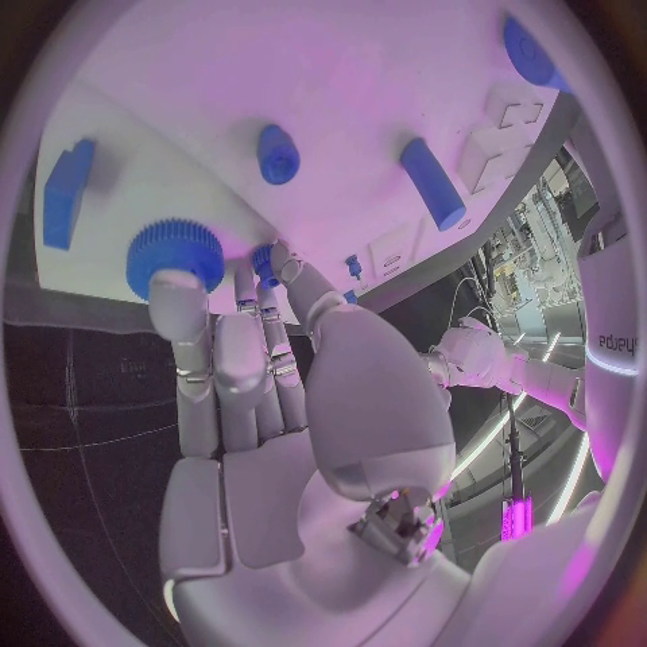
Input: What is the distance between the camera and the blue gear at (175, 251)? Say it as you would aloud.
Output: seven centimetres
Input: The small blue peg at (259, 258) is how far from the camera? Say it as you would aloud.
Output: twelve centimetres
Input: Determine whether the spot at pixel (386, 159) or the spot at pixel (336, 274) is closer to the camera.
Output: the spot at pixel (386, 159)
